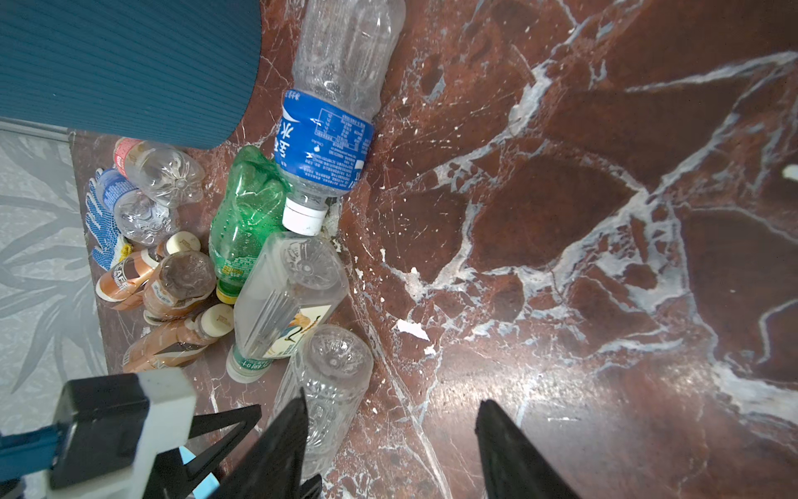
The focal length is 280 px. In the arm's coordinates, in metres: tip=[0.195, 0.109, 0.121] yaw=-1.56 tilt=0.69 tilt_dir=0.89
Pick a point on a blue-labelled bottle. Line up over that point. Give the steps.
Blue-labelled bottle: at (350, 30)
Where the gripper would land: (475, 323)
Gap right in the image ≈ -0.059 m
Gap up in the image ≈ 0.170 m
Image right, in the arm's axes = (cos(yaw), sin(yaw)) = (cos(-1.56), sin(-1.56)) = (0.011, -1.000)
Image up, in the arm's axes = (-sin(yaw), cos(yaw)) = (1.000, 0.011)
Move = gap right × image right + gap up × image up = -0.059 × (0.011, -1.000) + 0.170 × (1.000, 0.011) = (0.169, 0.061) m
New position = tip + move = (0.195, 0.109) + (0.169, 0.061) = (0.364, 0.170) m
Distance to move = √(0.169² + 0.061²) = 0.180 m
Lined up before moving (within 0.02 m)? 0.180 ≥ 0.02, so no
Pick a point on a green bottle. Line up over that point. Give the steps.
Green bottle: at (247, 219)
Where the gripper would land: (475, 323)
Gap right in the image ≈ -0.162 m
Gap up in the image ≈ 0.069 m
Image right, in the arm's axes = (cos(yaw), sin(yaw)) = (cos(-1.56), sin(-1.56)) = (0.011, -1.000)
Image up, in the arm's axes = (-sin(yaw), cos(yaw)) = (1.000, 0.011)
Move = gap right × image right + gap up × image up = -0.162 × (0.011, -1.000) + 0.069 × (1.000, 0.011) = (0.067, 0.163) m
New position = tip + move = (0.195, 0.109) + (0.067, 0.163) = (0.262, 0.272) m
Distance to move = √(0.067² + 0.163²) = 0.176 m
Lined up before moving (within 0.02 m)? 0.176 ≥ 0.02, so no
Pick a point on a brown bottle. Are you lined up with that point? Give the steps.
Brown bottle: at (178, 342)
Where the gripper would land: (475, 323)
Gap right in the image ≈ -0.319 m
Gap up in the image ≈ -0.055 m
Image right, in the arm's axes = (cos(yaw), sin(yaw)) = (cos(-1.56), sin(-1.56)) = (0.011, -1.000)
Image up, in the arm's axes = (-sin(yaw), cos(yaw)) = (1.000, 0.011)
Move = gap right × image right + gap up × image up = -0.319 × (0.011, -1.000) + (-0.055) × (1.000, 0.011) = (-0.059, 0.318) m
New position = tip + move = (0.195, 0.109) + (-0.059, 0.318) = (0.136, 0.427) m
Distance to move = √((-0.059)² + 0.318²) = 0.323 m
Lined up (within 0.02 m)? 0.323 ≥ 0.02, so no
